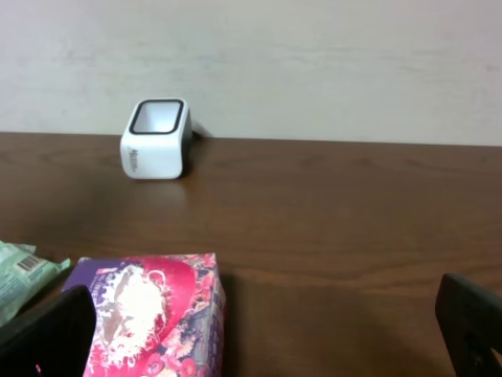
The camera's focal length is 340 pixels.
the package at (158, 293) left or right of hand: left
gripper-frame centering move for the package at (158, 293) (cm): left 7.2 / down 9.7
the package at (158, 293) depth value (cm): 24.0
